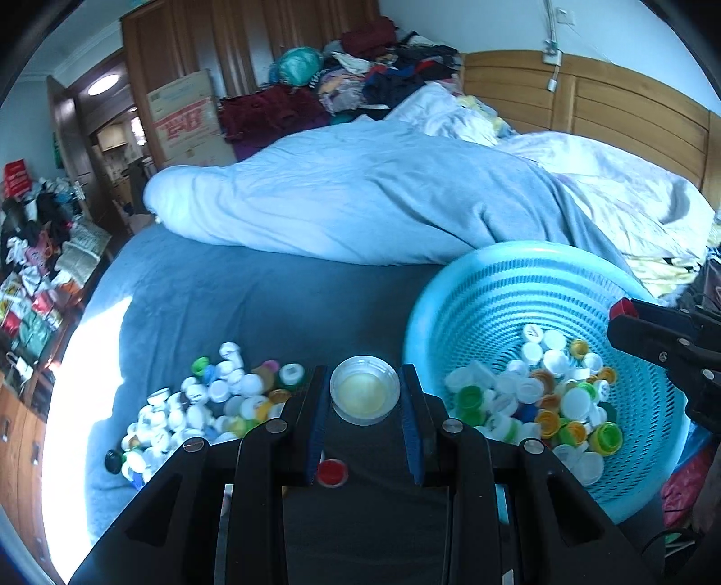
[request] Hey, which is nearer the camera, the spot at (281,159) or the bed located at (252,292)?
[reply] bed located at (252,292)
[request] How far is the rumpled pale quilt located at (360,202) from me, looking through this camera, in centimetres? No need to be exact.
[reply] 60
[request] How far into the scene is the spot at (230,229), counting from the camera, in centimetres? No need to be exact.
[reply] 66
[request] Quick one: depth of the turquoise basket located at (504,288), in centimetres? No need to be exact.
[reply] 34
[request] what depth is the spot at (390,174) at
Measure in centimetres. No need to be exact.
[reply] 62
[request] Tell me which of the spot at (199,156) and the spot at (466,240) is more distant from the lens.
[reply] spot at (199,156)
